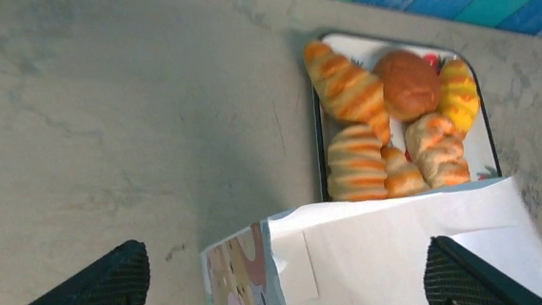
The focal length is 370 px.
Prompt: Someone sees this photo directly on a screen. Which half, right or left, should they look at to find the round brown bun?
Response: right

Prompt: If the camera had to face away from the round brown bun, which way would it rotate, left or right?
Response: left

